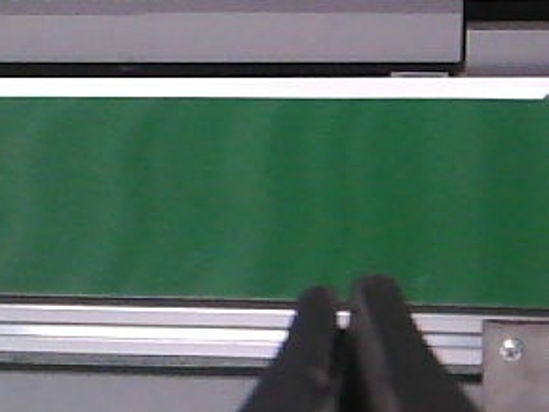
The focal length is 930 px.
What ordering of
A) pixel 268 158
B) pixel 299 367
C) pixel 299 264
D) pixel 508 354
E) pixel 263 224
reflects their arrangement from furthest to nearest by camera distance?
1. pixel 268 158
2. pixel 263 224
3. pixel 299 264
4. pixel 508 354
5. pixel 299 367

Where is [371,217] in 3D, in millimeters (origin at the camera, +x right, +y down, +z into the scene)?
(36, 4, 346)

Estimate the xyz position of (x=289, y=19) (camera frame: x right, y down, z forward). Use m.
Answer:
(0.010, -0.123, 0.610)

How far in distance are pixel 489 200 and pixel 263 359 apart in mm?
104

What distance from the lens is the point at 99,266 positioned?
33.4cm

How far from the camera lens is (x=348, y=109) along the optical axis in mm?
421

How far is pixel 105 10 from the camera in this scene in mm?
620

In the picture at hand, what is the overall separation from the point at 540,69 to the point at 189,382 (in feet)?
1.13

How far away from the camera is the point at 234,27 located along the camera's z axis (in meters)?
0.62

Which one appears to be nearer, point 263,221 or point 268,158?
point 263,221

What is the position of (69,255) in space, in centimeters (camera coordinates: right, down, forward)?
(-7.2, 1.7, 34.1)

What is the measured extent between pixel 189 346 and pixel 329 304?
0.710ft

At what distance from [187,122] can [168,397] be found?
0.12m

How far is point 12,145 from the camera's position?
0.41 meters

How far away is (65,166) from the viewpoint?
396 millimetres

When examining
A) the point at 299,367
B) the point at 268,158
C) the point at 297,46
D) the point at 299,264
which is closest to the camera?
the point at 299,367

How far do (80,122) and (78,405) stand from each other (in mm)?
125

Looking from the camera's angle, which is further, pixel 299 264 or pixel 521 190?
pixel 521 190

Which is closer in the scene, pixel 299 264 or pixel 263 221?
pixel 299 264

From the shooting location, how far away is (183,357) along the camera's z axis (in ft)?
1.06

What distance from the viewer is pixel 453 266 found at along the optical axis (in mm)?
316

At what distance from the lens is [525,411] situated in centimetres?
31.0

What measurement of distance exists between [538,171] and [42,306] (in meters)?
0.19
